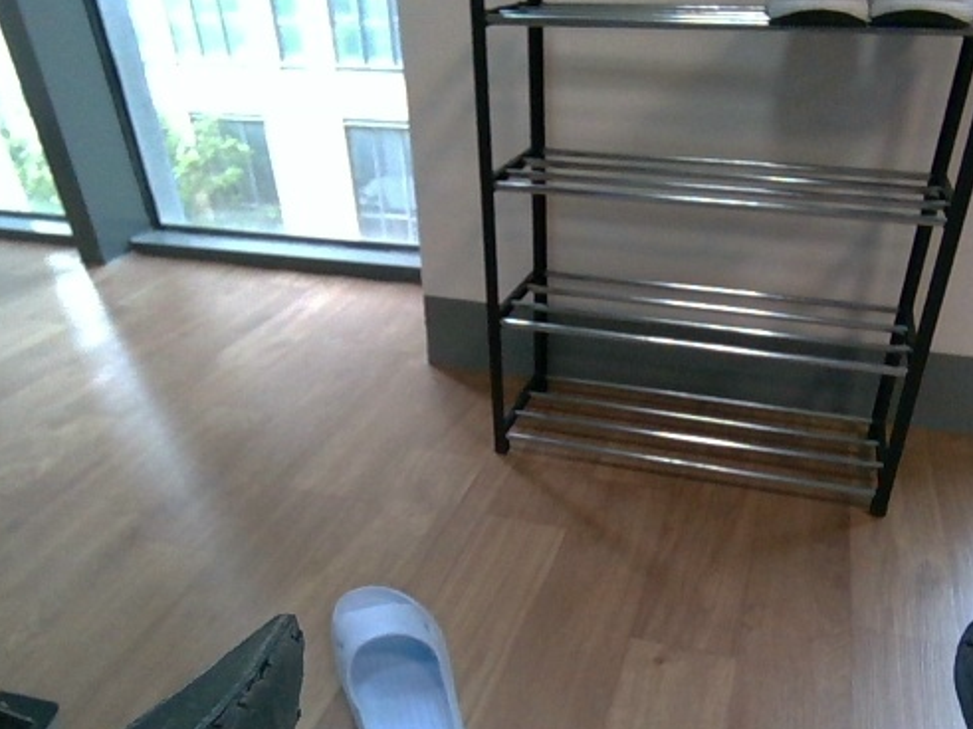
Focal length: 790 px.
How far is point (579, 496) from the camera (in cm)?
100.7
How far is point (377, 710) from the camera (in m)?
0.726
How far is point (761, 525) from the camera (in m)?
0.956
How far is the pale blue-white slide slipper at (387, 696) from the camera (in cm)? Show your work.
Actual size ≈ 9.5 cm
Opposite edges: (352, 705), (452, 680)
Size in the image = √((452 - 352)² + (705 - 680)²) = 103 px
Depth = focal length × actual size / size in the image = 790 × 9.5 / 103 = 72.9 cm
